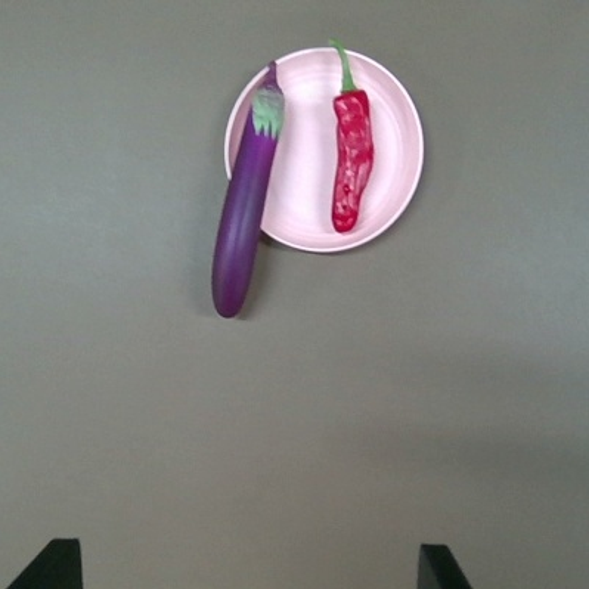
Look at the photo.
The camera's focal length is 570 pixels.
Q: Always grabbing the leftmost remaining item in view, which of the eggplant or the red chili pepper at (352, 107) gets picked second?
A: The red chili pepper
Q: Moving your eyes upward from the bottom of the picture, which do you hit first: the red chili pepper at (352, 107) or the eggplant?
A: The eggplant
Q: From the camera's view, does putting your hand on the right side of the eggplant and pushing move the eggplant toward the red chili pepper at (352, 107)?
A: No
